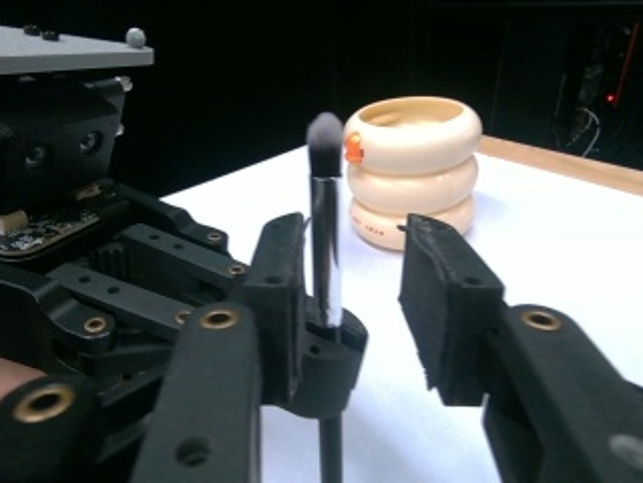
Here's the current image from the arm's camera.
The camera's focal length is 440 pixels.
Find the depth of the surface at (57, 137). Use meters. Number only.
0.135
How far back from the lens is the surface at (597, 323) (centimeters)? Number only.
26.0
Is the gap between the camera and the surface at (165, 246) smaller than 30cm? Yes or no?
Yes
